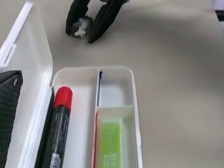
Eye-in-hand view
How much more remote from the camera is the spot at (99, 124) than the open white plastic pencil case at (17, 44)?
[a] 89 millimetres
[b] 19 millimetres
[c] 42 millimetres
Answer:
c
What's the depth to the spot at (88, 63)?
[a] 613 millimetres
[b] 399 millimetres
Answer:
b
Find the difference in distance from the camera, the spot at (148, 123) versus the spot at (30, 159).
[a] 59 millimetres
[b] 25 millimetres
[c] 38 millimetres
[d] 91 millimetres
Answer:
a
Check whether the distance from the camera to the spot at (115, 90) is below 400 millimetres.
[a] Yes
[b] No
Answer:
a
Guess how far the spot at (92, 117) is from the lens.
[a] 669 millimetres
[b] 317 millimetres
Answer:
b
